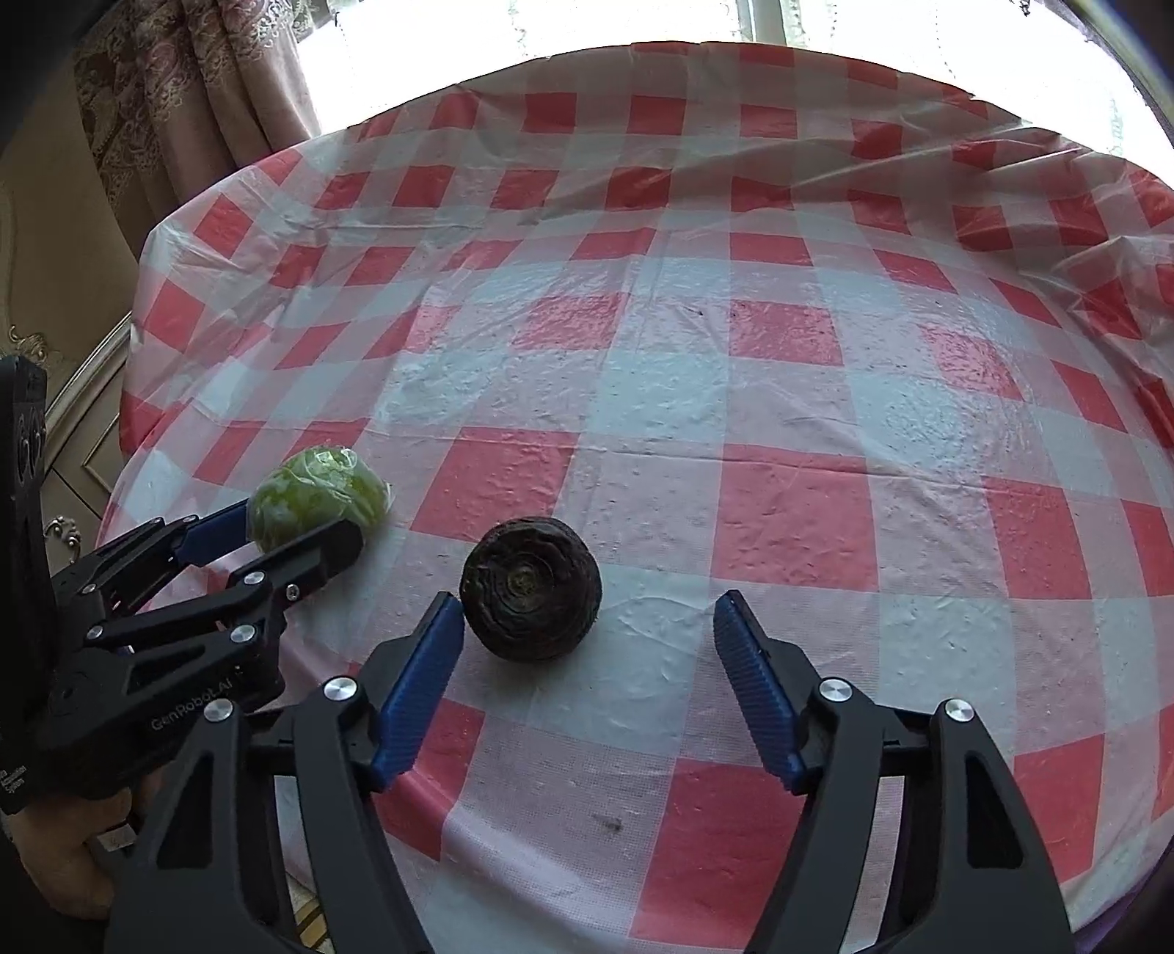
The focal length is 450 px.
Query: is the dark wrinkled round fruit thinner than 50 millimetres across
Result: yes
